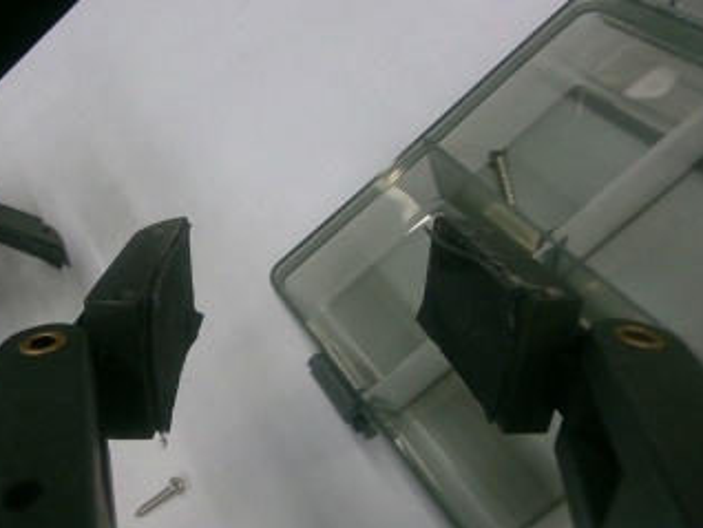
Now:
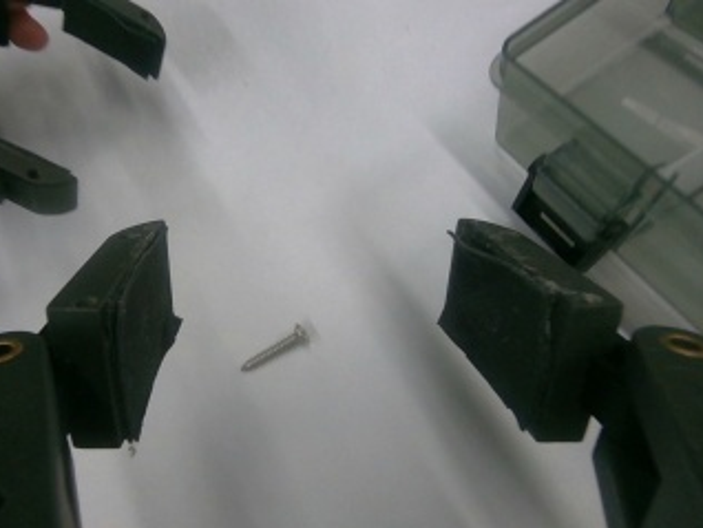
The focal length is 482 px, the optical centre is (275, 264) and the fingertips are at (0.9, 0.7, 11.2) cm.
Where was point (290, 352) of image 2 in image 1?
[170, 501]
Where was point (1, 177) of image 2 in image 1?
out of view
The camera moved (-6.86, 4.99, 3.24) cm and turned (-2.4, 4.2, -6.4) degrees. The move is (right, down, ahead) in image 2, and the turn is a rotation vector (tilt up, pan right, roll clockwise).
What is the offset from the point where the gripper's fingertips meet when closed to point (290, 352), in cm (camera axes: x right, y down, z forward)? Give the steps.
Match in image 1: (170, 501)
Lens distortion: small
Without the rotation = (170, 501) rotated by (2.4, -4.2, 6.4) degrees = (110, 466)
Shift in x = 110 - 290 = -180 px
Pixels from centre = 110 - 275 = -165 px
Depth = (focal length · move right - pixels from centre · move ahead) / shift = (482 · (-6.86) - (-165) · 3.24) / (-180) = (-3306.52 - (-534.6)) / (-180) = -2771.92 / (-180) = 15.4 cm
Right of the camera = (x - centre x) · depth / focal length = (290 - 275) · 15.4 / 482 = 0.5 cm
Down from the camera = (y - centre y) · depth / focal length = (352 - 264) · 15.4 / 482 = 2.8 cm
Offset = (right, down, depth) - fingertips = (0.5, 2.8, 15.4) - (0.9, 0.7, 11.2) = (-0.4, 2.1, 4.2) cm
Between the fingers? no
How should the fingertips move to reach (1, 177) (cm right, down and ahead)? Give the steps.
Match in image 1: out of view, so can't triangulate
Depth by eye ≈ 14.2 cm
Right of the camera = (x - centre x) · depth / focal length = (1 - 275) · 14.2 / 482 = -8.1 cm
Down from the camera = (y - centre y) · depth / focal length = (177 - 264) · 14.2 / 482 = -2.6 cm
Offset = (right, down, depth) - fingertips = (-8.1, -2.6, 14.2) - (0.9, 0.7, 11.2) = (-9.0, -3.3, 3.0) cm
Between the fingers? no
